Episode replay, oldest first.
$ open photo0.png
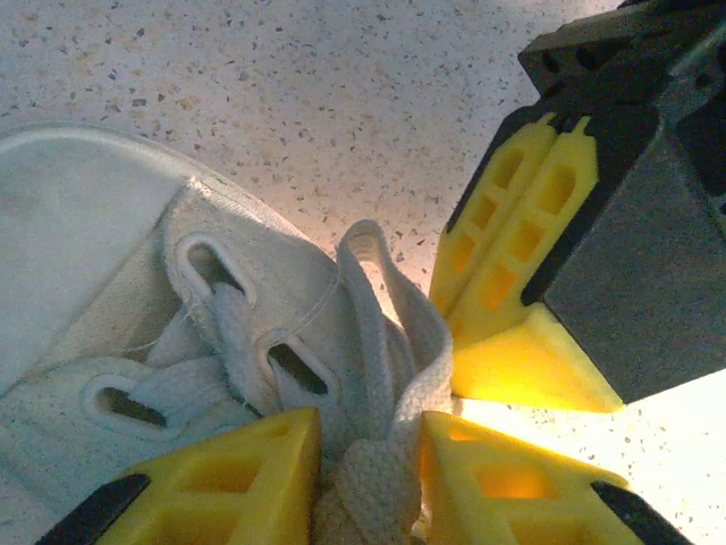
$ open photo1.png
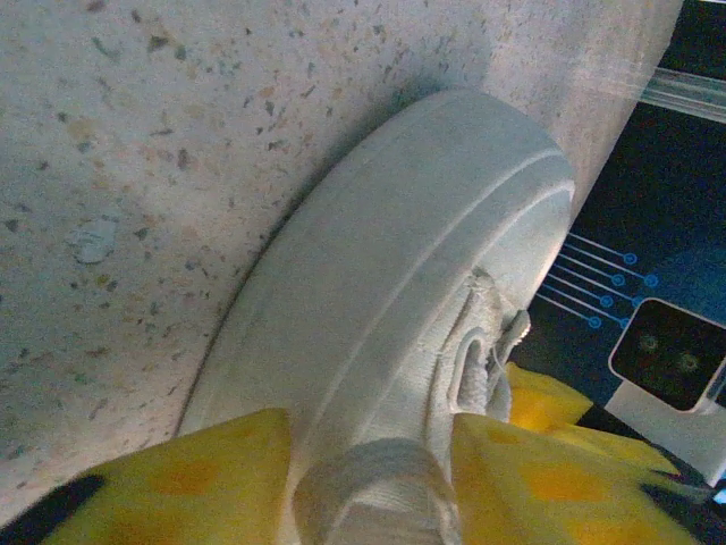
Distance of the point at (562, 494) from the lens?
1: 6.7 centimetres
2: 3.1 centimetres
1: 6.7 centimetres
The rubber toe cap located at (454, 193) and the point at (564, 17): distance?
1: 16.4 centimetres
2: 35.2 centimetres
1: 16.4 centimetres
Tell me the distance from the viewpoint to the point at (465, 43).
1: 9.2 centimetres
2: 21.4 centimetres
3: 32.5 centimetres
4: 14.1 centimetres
4: 14.1 centimetres
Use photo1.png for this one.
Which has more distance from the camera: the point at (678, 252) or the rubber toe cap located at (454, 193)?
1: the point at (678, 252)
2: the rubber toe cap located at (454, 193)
1: the point at (678, 252)
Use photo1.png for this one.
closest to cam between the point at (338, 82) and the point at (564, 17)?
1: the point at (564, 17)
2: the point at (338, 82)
2: the point at (338, 82)
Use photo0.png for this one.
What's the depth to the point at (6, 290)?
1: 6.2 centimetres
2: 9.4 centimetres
2: 9.4 centimetres
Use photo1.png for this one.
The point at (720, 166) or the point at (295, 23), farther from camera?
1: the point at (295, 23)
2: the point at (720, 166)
2: the point at (720, 166)
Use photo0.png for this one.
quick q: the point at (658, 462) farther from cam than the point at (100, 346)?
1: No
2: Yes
2: Yes
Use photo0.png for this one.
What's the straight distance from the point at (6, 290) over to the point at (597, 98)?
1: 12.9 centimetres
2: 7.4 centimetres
1: 12.9 centimetres
